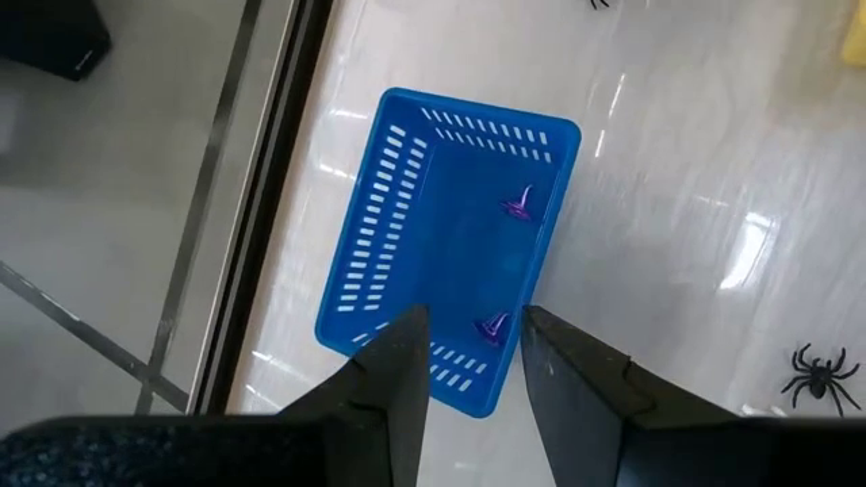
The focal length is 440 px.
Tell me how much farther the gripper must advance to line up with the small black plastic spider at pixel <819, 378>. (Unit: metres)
0.081 m along the approach axis.
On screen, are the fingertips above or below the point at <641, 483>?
In the picture, the fingertips are above the point at <641, 483>.
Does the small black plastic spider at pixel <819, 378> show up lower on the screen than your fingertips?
Yep.
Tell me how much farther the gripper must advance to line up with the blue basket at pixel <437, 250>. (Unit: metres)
0.176 m along the approach axis.
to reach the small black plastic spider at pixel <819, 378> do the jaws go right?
Yep.
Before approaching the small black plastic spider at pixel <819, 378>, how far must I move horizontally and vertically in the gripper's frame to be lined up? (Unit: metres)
You'd move 0.176 m to the right and 0.076 m down.
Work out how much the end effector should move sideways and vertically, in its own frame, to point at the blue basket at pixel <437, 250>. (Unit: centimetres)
To line the gripper up with the blue basket at pixel <437, 250> in its own frame, it should move 1.0 cm to the left and 4.5 cm down.
